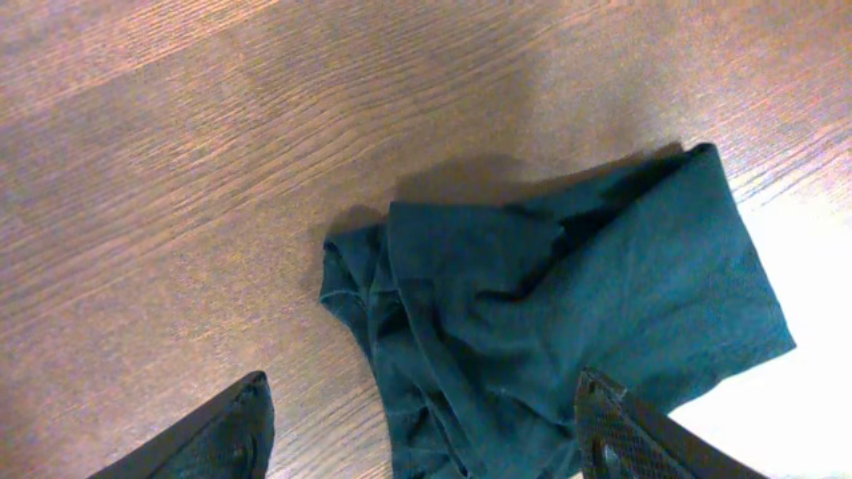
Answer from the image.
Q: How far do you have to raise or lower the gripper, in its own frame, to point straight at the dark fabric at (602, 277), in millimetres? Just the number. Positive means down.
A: 65
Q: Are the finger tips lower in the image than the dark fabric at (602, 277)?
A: Yes
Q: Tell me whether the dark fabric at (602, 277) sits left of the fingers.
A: No
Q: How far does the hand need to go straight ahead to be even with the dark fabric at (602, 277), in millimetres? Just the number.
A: 158
